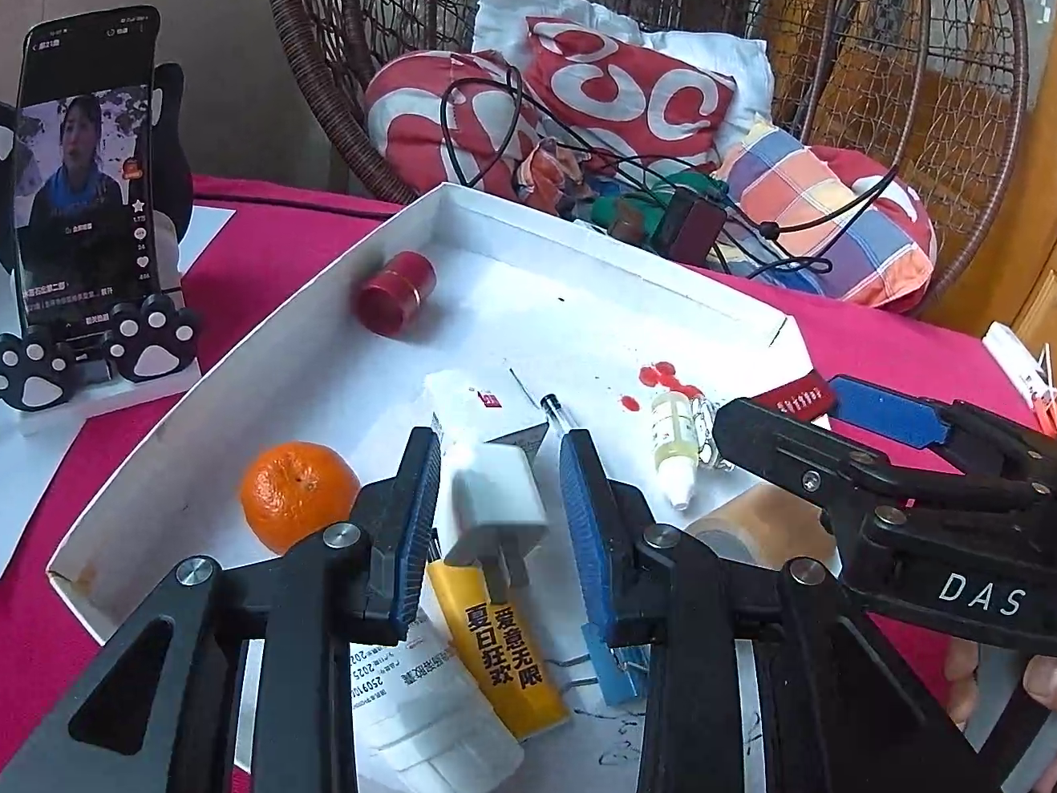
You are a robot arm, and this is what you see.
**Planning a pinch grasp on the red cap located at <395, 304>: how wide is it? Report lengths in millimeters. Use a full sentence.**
The true width of the red cap located at <395, 304> is 29 mm.

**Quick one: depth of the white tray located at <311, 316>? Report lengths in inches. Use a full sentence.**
The range from the camera to the white tray located at <311, 316> is 8.2 in.

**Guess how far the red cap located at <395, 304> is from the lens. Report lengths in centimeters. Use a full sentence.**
The distance from the camera to the red cap located at <395, 304> is 23.1 cm.

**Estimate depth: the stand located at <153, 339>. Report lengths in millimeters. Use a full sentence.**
The camera is separated from the stand located at <153, 339> by 166 mm.

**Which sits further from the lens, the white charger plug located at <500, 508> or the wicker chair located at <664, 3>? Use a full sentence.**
In terms of distance to the camera, between the wicker chair located at <664, 3> and the white charger plug located at <500, 508> the larger belongs to the wicker chair.

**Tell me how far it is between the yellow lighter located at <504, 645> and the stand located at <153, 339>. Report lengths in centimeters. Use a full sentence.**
The estimated distance from the stand located at <153, 339> to the yellow lighter located at <504, 645> is 17.3 cm.

